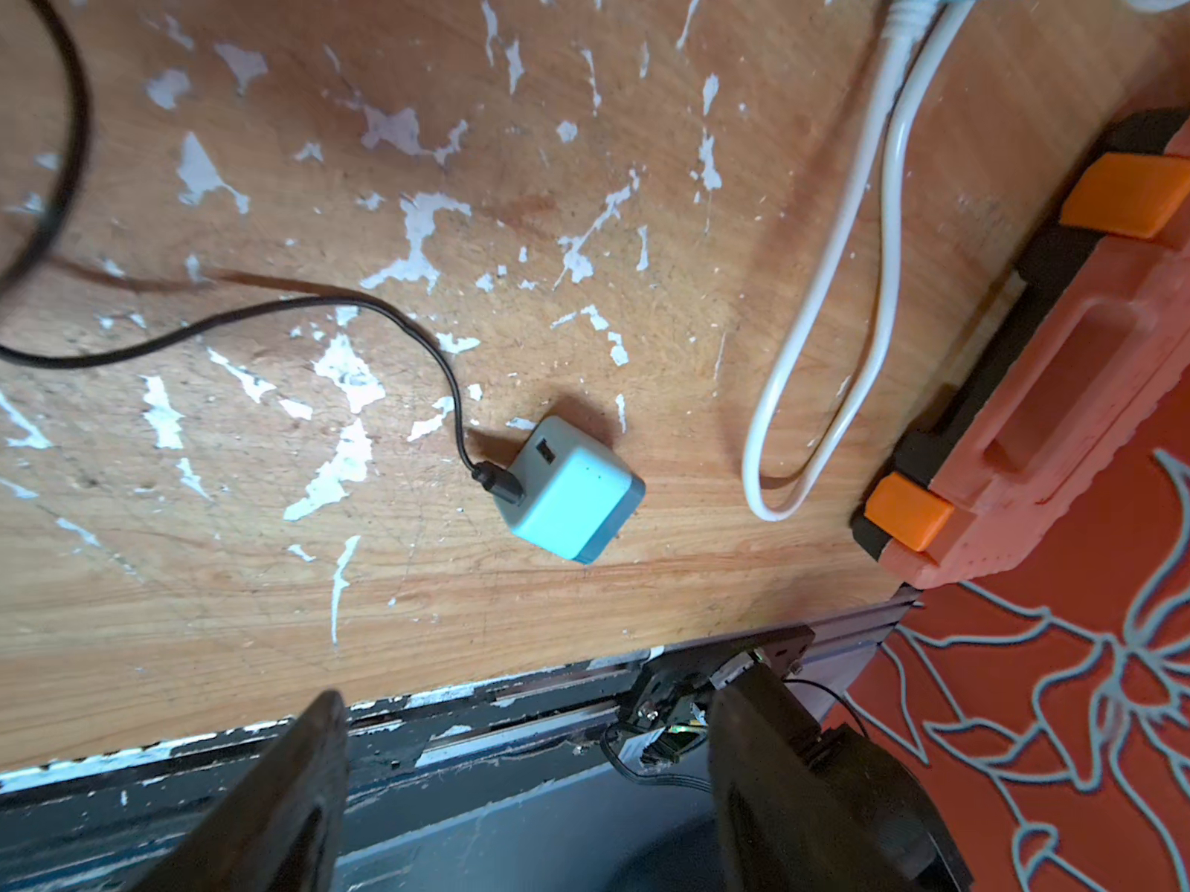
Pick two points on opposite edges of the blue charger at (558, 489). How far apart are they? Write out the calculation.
Actual span ≈ 4.9 cm
Edges: (514, 460), (619, 529)
Apparent span = √((619 - 514)² + (529 - 460)²) = 126 px
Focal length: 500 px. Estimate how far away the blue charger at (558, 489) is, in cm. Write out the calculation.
Depth = focal length · actual span / apparent span = 500 · 4.9 / 126 = 19.4 cm
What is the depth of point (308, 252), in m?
0.13
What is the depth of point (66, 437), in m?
0.12
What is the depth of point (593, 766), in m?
0.37
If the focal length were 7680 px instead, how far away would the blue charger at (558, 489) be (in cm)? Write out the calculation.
Depth = focal length · actual span / apparent span = 7680 · 4.9 / 126 = 298.7 cm
